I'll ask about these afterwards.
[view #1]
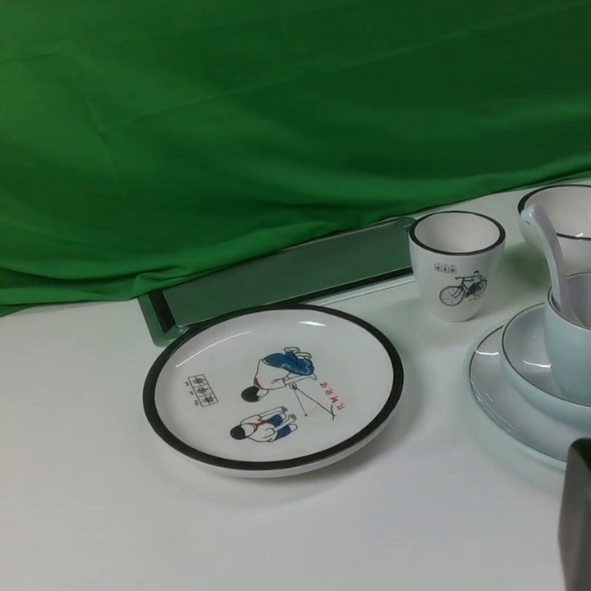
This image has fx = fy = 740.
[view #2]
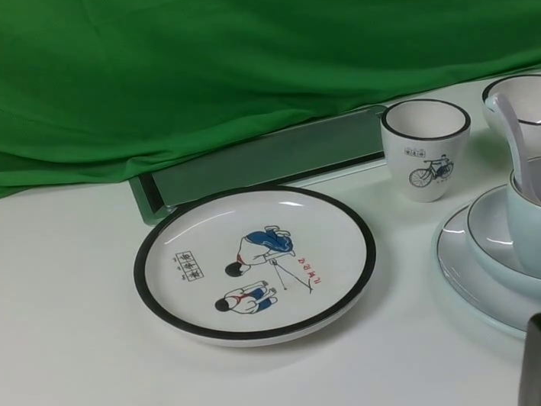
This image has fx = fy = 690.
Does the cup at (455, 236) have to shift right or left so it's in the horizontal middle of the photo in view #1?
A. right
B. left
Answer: B
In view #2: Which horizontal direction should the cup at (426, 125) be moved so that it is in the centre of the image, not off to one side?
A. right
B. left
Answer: B
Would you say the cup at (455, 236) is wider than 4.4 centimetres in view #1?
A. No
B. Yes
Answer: B
